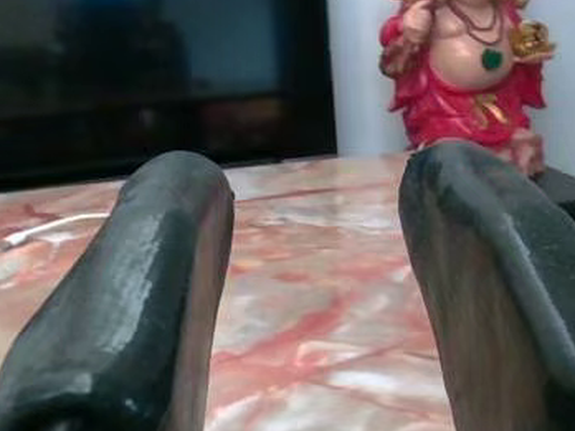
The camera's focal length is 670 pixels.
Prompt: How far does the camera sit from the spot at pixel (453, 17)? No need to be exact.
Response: Approximately 1.24 m

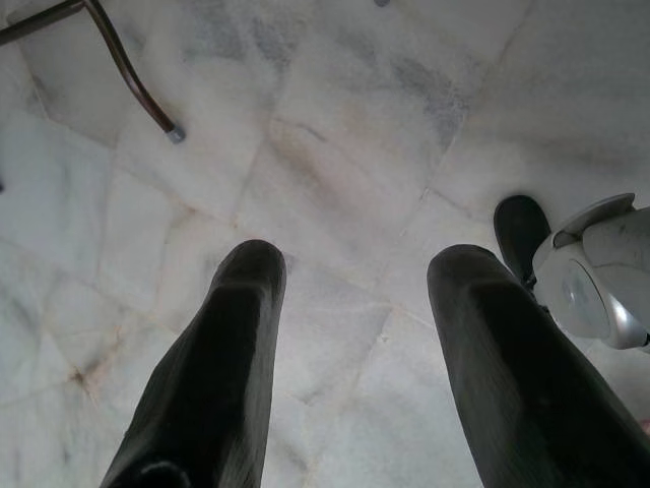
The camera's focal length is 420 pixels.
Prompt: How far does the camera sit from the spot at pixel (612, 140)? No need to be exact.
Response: Approximately 0.55 m

